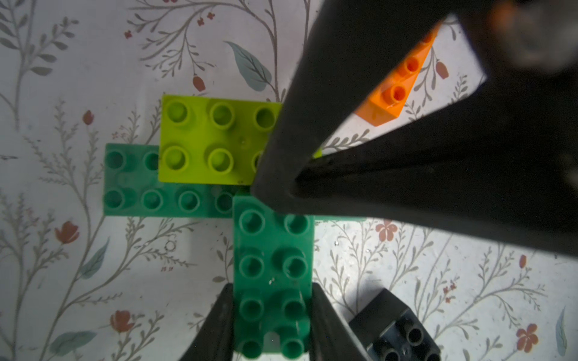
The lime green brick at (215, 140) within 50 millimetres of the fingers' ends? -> No
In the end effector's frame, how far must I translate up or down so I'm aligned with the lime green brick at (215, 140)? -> 65 millimetres up
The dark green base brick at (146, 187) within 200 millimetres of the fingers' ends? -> Yes
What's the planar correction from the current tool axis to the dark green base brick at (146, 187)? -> 62 millimetres left, 40 millimetres up
